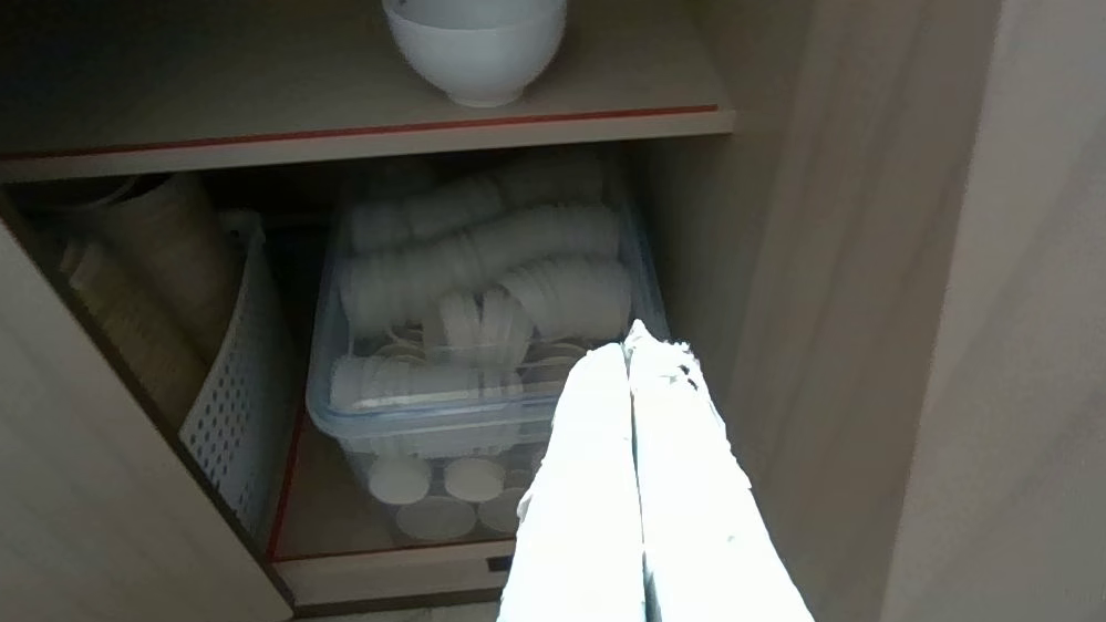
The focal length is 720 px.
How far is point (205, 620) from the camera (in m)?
0.701
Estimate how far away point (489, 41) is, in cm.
42.3
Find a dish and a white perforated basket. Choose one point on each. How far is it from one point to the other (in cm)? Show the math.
Dish: at (476, 45), depth: about 42.6 cm
White perforated basket: at (234, 411), depth: about 67.7 cm
Gap in the image plane: about 34.5 cm
Depth gap = 67.7 - 42.6 = 25.1 cm
Distance = sqrt(gap in the image plane^2 + depth gap^2) = sqrt(34.5^2 + 25.1^2) = 42.7 cm
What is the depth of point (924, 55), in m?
0.251
